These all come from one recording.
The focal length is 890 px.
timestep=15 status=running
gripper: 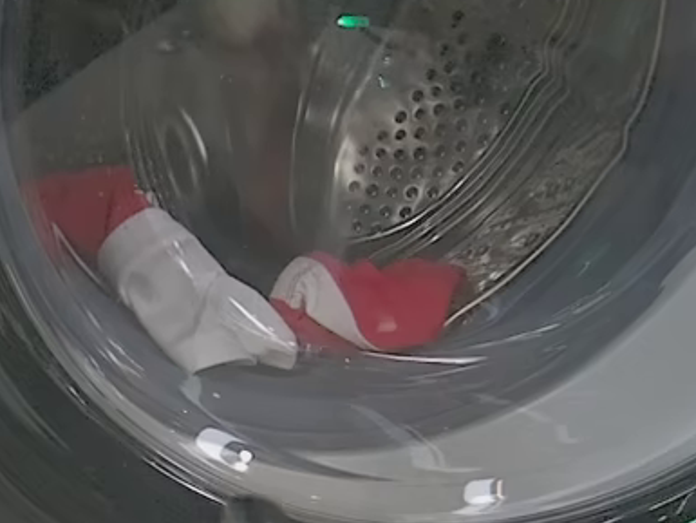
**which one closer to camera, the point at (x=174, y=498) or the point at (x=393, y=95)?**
The point at (x=174, y=498).

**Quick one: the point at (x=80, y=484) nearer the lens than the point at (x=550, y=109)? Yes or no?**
Yes.

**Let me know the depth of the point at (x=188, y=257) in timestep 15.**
0.417 m.

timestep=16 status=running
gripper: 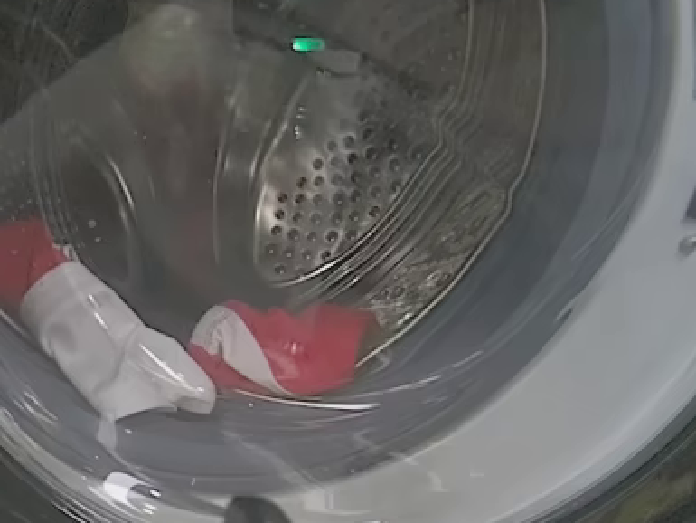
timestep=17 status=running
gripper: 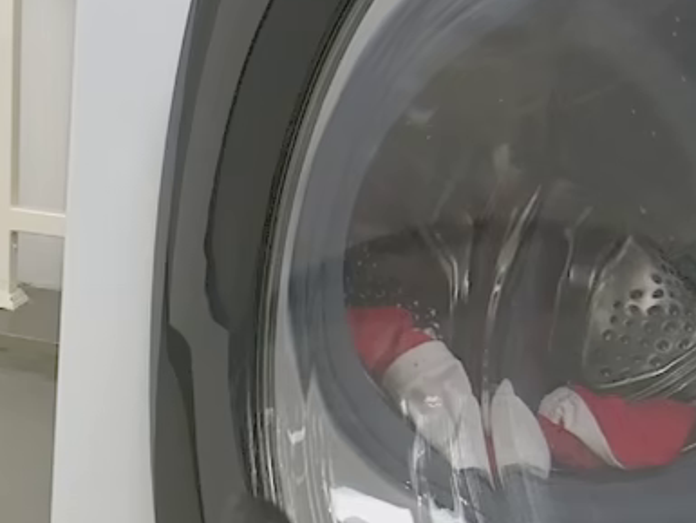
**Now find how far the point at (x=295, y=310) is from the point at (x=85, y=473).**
0.158 m.

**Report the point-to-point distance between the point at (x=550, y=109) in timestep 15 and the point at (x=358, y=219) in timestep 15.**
0.087 m.

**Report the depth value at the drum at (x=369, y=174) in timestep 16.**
0.412 m.

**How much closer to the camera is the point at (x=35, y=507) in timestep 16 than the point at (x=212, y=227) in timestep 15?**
0.093 m.

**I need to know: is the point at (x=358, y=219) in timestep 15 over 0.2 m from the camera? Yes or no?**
Yes.

